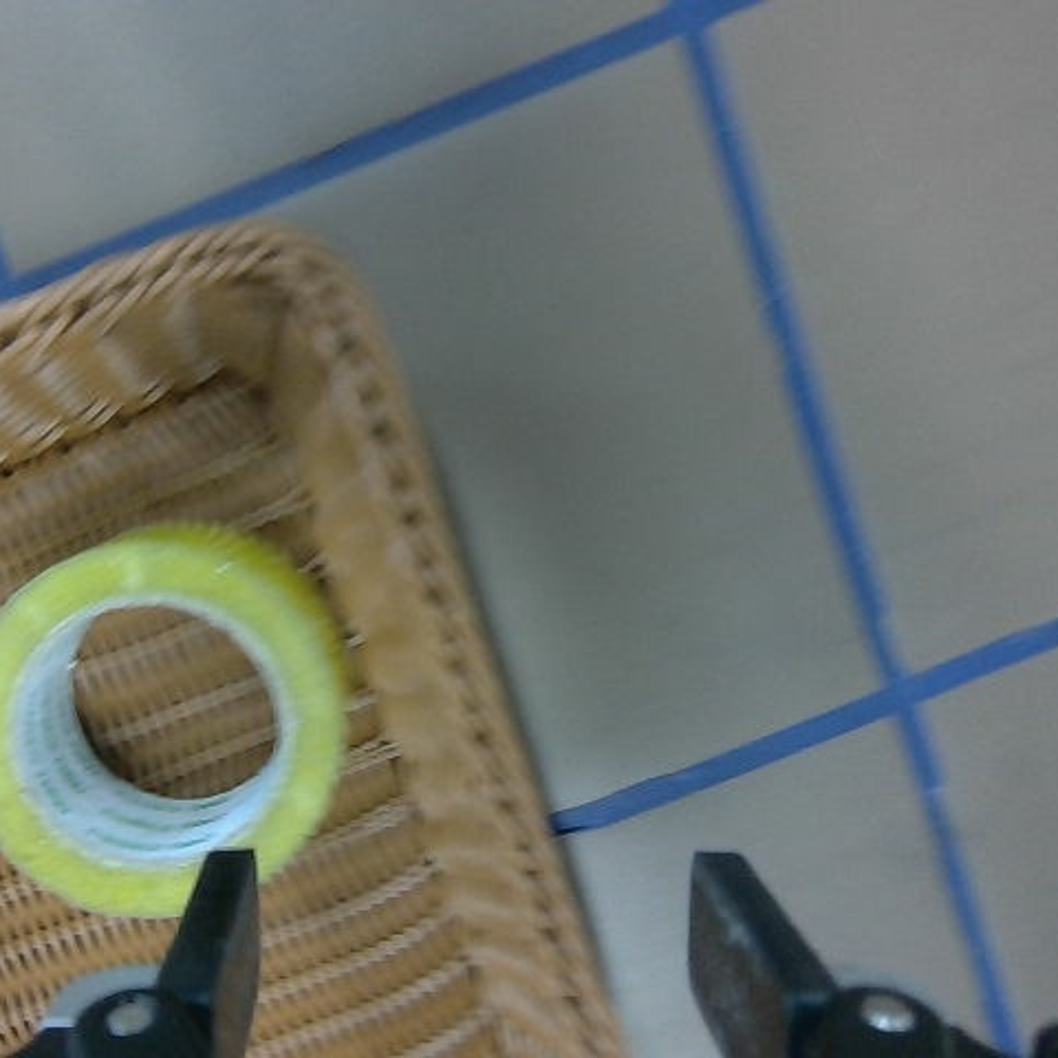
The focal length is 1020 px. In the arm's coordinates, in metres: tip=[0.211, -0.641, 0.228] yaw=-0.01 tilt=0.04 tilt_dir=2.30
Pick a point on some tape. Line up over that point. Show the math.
Tape: pixel (113, 847)
Going straight down, the gripper lands at: (447, 699)
Offset right in the image ~ -0.105 m
Offset up in the image ~ -0.054 m
Image right, in the arm's axes = (cos(yaw), sin(yaw)) = (cos(-0.01), sin(-0.01)) = (1.000, -0.010)
Image up, in the arm's axes = (-sin(yaw), cos(yaw)) = (0.010, 1.000)
Move = offset right * image right + offset up * image up = -0.105 * (1.000, -0.010) + (-0.054) * (0.010, 1.000) = (-0.106, -0.053) m
Target = tip + move = (0.211, -0.641) + (-0.106, -0.053) = (0.105, -0.694) m
Length of the move = sqrt((-0.106)**2 + (-0.053)**2) = 0.119 m
Lined up already (within 0.02 m)? 0.119 >= 0.02, so no
